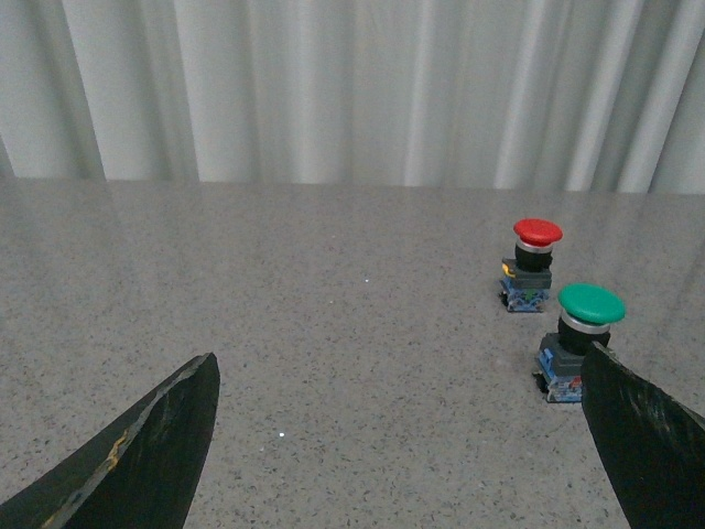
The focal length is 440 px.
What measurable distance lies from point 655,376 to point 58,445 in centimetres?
40.2

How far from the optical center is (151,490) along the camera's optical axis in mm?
72

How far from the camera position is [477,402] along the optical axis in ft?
0.96

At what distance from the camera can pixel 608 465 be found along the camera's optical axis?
0.09 m

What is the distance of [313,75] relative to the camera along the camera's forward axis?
60.9 centimetres

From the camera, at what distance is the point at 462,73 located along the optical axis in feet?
2.05

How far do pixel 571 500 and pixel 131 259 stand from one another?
1.456 ft

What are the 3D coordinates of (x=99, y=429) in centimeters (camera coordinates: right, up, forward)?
(-15.7, -9.8, 27.0)

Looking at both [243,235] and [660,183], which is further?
[660,183]

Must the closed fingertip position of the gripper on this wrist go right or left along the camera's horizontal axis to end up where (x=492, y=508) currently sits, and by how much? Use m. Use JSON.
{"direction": "right", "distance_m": 0.065}

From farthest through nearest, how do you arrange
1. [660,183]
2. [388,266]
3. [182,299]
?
1. [660,183]
2. [388,266]
3. [182,299]

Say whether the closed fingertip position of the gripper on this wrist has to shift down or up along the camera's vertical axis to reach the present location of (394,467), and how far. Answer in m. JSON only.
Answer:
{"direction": "down", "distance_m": 0.090}

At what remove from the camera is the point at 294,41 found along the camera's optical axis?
0.59 m

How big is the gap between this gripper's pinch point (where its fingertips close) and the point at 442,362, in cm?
23.9

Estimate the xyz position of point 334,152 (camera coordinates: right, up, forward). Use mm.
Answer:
(-27, 181, 672)

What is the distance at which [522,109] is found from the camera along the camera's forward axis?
24.59 inches

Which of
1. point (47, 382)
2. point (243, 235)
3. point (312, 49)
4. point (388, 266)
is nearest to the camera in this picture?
point (47, 382)

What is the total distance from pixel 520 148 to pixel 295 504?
59.4cm

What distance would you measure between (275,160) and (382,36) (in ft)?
0.78

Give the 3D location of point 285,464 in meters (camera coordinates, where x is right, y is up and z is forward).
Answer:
(-0.038, -0.110, 0.250)

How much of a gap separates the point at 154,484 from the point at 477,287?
1.256 feet

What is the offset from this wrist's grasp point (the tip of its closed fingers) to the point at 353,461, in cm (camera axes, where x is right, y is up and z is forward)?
(-0.8, -8.8, 15.1)

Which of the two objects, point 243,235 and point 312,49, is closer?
point 243,235

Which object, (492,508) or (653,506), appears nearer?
(653,506)

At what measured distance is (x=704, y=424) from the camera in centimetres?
7.4

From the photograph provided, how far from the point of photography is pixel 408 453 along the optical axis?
258mm

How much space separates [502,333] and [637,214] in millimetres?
383
